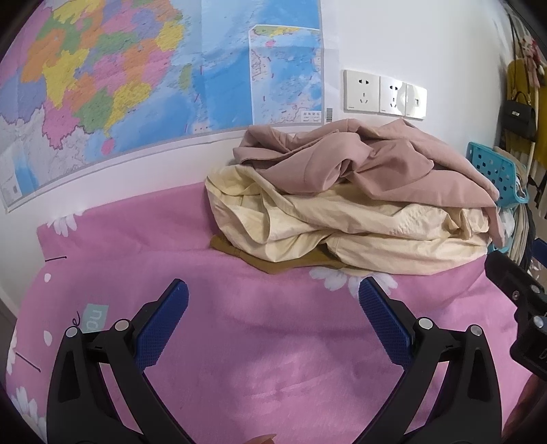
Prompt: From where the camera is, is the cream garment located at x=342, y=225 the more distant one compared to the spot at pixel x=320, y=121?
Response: nope

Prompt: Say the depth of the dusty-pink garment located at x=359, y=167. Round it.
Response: It's roughly 17 centimetres from the lens.

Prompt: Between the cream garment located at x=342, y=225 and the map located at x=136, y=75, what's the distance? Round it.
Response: Roughly 38 centimetres.

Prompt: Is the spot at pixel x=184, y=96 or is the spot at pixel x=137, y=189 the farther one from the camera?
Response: I think the spot at pixel x=137, y=189.

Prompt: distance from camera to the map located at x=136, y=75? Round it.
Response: Somewhere near 22 centimetres.

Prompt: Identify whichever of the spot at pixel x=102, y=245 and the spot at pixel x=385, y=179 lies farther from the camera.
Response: The spot at pixel x=102, y=245, it's more distant.

